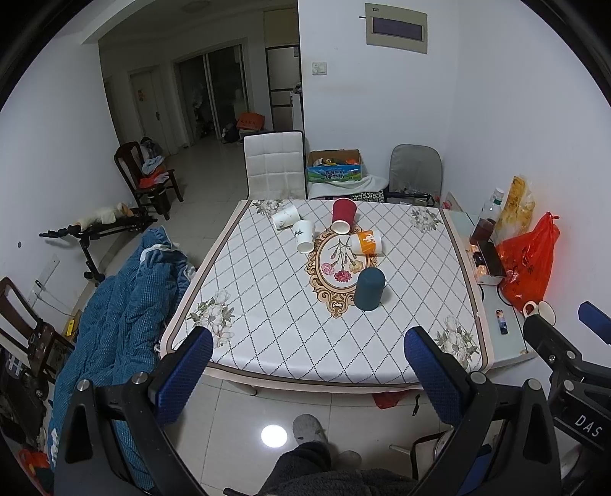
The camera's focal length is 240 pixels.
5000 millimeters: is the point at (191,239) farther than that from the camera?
no
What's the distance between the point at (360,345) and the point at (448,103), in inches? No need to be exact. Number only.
62
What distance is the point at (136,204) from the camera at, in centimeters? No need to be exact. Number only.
211
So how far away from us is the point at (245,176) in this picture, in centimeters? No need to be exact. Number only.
285
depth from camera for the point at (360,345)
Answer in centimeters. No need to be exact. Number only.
53
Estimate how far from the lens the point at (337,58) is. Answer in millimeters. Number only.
1032
